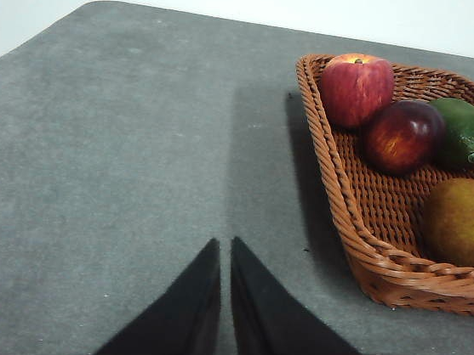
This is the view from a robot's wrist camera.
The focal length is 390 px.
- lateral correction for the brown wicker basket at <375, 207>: right
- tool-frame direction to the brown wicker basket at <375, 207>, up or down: down
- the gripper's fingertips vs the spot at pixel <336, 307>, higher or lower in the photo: higher
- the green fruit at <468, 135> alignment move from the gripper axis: 202 mm to the right; 26 mm down
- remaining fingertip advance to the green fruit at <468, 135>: 206 mm
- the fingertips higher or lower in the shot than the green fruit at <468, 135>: lower
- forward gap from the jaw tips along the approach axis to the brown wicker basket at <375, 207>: 163 mm
